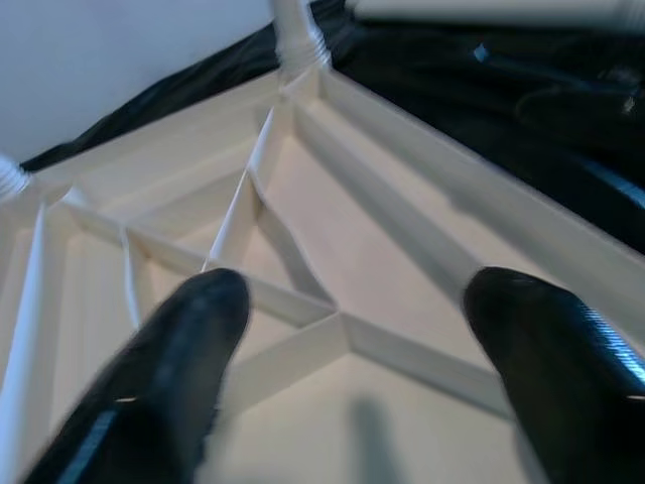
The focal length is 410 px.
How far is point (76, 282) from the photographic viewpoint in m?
0.26

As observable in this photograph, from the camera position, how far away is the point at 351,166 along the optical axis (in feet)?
0.90

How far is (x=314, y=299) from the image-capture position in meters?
0.20

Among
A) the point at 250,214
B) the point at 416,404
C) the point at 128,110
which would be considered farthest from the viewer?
the point at 128,110

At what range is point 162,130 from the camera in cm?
33.2

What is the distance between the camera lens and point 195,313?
7.6cm

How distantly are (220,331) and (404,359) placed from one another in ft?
0.36

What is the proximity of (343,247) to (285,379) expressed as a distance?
81mm

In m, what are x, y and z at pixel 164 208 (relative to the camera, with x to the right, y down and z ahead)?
(-0.118, -0.022, 0.291)

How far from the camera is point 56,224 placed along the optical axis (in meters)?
0.29

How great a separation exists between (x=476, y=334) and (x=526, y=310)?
0.077 feet

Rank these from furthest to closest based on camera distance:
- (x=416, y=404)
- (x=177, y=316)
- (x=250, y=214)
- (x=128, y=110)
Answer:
1. (x=128, y=110)
2. (x=250, y=214)
3. (x=416, y=404)
4. (x=177, y=316)

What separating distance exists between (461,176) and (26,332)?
0.25 metres

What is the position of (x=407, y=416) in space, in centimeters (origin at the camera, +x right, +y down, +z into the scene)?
(3.1, 7.0, 16.1)

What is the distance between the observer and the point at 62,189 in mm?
299

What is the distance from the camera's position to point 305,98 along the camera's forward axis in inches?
13.78

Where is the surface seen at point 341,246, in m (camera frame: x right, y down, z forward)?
(0.006, 0.004, 0.231)

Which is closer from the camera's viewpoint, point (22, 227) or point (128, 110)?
point (22, 227)

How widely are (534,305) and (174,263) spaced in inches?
8.47

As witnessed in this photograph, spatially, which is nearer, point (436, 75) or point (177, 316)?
point (177, 316)

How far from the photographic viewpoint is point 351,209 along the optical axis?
0.835 feet

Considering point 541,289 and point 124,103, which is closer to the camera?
point 541,289

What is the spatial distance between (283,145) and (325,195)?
3.16 inches
